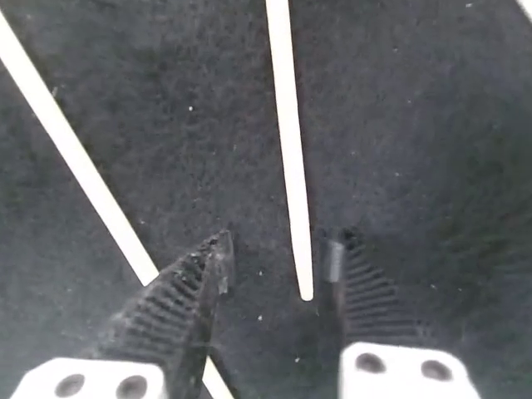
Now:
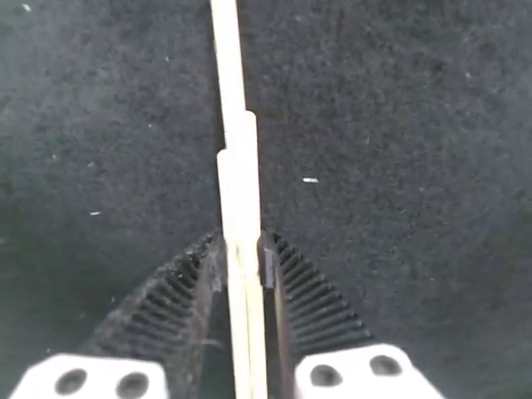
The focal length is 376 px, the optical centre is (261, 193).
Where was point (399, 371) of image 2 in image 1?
on the gripper
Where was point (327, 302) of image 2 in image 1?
on the gripper
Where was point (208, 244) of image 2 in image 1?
moved
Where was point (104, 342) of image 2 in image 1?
on the gripper
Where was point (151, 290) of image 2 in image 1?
on the gripper
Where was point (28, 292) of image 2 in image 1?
out of view
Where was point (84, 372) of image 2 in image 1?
on the gripper
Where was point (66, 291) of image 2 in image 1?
out of view
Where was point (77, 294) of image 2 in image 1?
out of view
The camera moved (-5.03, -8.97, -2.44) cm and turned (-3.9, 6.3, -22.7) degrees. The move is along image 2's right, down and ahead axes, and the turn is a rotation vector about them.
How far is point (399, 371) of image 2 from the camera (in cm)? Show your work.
Match in image 1: it moves with the camera, so can't triangulate
Estimated depth ≈ 7.5 cm
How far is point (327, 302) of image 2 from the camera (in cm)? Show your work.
Match in image 1: it moves with the camera, so can't triangulate
Estimated depth ≈ 9.4 cm
